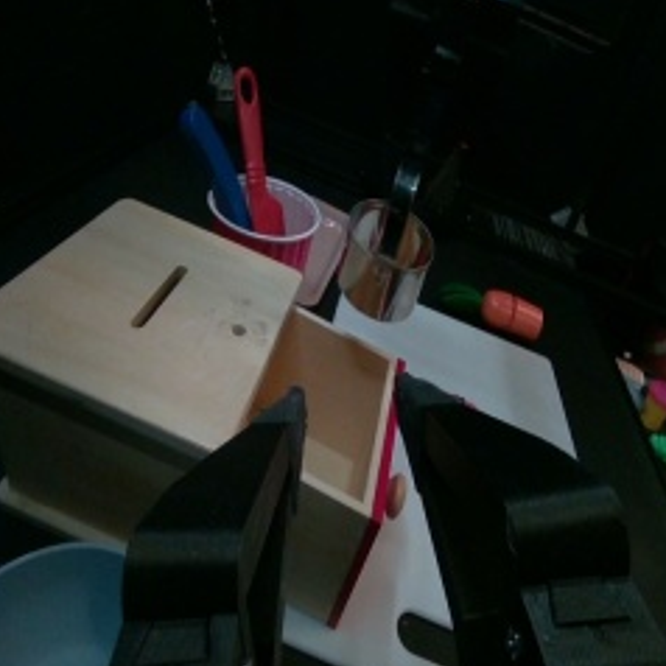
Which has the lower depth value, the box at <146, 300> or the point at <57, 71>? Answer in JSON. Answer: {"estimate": "box at <146, 300>"}
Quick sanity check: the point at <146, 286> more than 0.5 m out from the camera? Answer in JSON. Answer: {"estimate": false}
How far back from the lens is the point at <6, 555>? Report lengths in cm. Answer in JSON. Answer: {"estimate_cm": 26.0}
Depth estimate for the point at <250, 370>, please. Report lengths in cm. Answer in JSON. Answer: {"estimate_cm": 24.4}
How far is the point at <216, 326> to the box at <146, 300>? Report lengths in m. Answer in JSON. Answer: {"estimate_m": 0.042}
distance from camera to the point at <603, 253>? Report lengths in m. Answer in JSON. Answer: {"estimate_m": 0.865}
